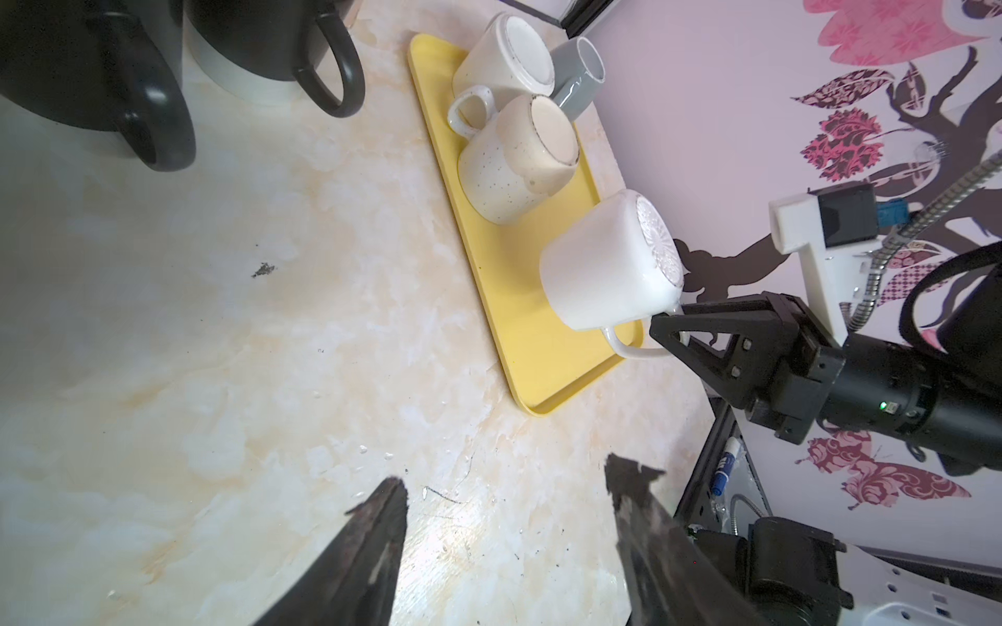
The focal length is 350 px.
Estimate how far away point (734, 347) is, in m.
0.25
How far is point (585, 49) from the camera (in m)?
0.39
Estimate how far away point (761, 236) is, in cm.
57.6
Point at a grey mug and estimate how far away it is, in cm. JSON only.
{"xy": [577, 71], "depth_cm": 38.2}
